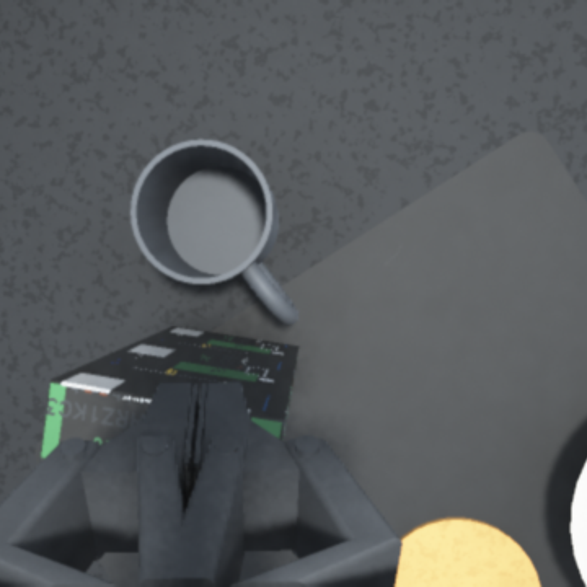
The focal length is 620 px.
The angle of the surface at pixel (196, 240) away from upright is 90 deg.
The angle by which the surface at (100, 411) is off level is 0 deg.
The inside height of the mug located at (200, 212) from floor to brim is 6.3 cm.
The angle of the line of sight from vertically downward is 3 deg.
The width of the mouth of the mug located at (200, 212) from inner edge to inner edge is 6.5 cm.
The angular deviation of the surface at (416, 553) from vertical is 90 deg.
